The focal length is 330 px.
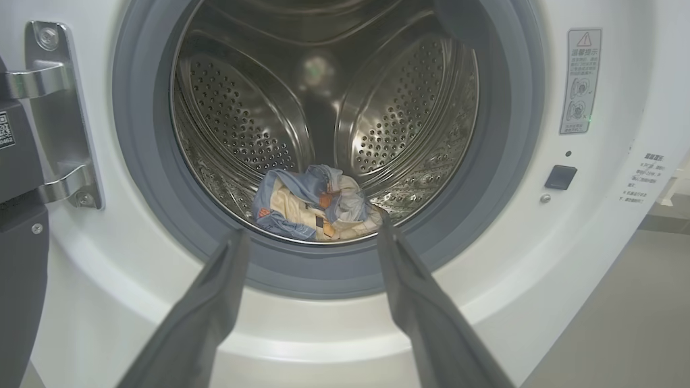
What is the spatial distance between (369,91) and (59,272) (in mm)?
457

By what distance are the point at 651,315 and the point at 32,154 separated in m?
1.186

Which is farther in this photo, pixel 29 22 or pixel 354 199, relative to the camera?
pixel 354 199

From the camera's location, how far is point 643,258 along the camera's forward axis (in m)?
1.063

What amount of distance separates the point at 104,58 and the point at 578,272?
43.3 cm

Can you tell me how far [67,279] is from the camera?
26.6cm

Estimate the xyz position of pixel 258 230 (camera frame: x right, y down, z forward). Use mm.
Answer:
(-99, 42, 374)

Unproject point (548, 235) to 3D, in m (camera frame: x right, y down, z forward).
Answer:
(0.190, 0.038, 0.318)

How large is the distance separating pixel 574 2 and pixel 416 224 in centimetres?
22.2

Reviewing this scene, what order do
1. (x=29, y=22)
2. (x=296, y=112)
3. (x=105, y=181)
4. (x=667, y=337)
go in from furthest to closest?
1. (x=667, y=337)
2. (x=296, y=112)
3. (x=105, y=181)
4. (x=29, y=22)

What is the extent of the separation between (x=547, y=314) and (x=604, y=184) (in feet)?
0.495

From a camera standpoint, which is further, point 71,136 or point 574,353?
point 574,353

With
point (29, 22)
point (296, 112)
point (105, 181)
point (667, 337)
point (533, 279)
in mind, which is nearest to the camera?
point (29, 22)

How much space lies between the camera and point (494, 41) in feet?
0.741

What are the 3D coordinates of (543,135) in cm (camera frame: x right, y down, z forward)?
(15.8, -4.7, 26.6)

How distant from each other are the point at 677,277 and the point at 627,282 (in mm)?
208

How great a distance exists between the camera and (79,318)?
0.952 feet

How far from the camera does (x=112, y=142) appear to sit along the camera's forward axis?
225 millimetres

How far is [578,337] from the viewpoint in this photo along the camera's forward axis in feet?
2.397

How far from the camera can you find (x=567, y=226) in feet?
1.013

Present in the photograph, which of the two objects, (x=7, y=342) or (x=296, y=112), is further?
(x=296, y=112)

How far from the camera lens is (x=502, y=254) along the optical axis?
32.8cm

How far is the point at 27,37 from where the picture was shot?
17.7cm
